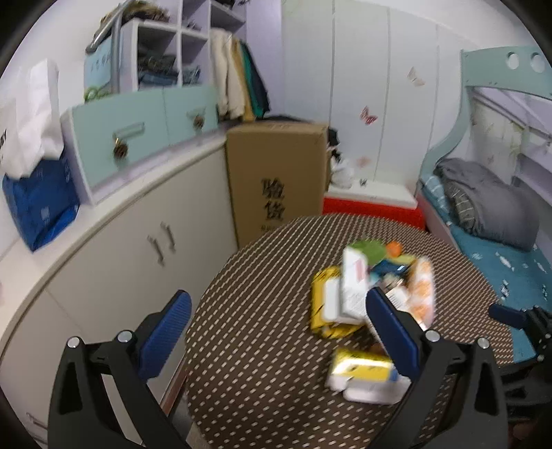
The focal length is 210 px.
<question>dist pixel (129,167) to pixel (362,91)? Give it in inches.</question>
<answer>roughly 56.0 inches</answer>
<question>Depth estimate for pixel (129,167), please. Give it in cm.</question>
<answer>roughly 52.0 centimeters</answer>
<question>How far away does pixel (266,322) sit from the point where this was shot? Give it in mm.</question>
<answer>roughly 265 millimeters</answer>
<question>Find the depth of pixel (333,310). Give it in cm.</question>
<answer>roughly 23.3 centimeters</answer>
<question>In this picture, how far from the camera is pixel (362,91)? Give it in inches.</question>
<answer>roughly 44.5 inches</answer>
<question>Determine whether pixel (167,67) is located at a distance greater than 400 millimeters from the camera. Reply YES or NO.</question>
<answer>YES</answer>
